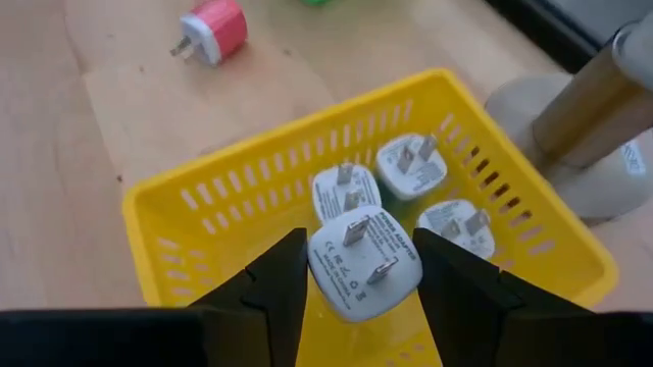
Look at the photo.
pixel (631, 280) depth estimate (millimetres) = 172
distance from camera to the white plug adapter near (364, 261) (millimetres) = 96
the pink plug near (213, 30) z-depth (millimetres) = 207
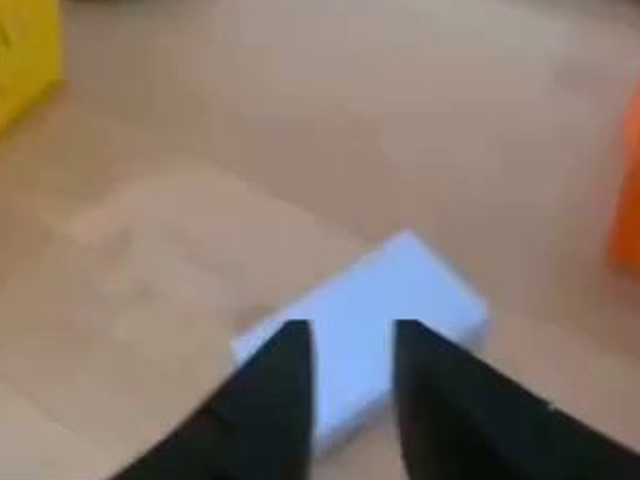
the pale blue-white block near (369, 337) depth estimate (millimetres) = 188
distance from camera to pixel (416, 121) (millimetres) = 256
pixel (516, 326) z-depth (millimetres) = 206
